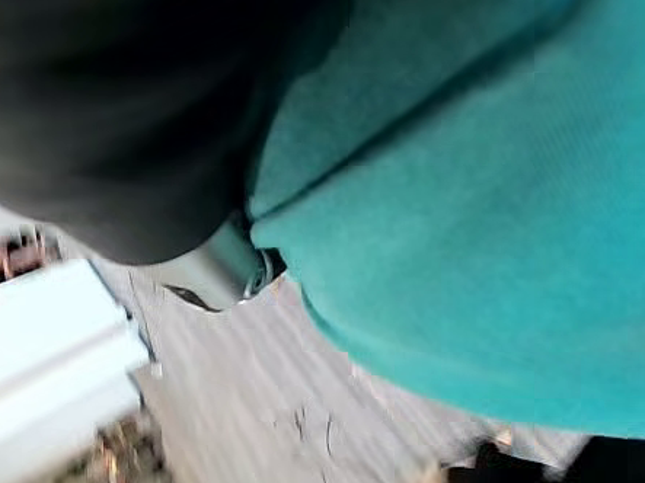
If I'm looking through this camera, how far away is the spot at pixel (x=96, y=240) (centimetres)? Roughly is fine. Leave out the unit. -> 10
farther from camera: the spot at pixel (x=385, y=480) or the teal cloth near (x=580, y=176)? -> spot at pixel (x=385, y=480)
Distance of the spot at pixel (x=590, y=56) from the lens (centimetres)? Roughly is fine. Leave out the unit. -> 6
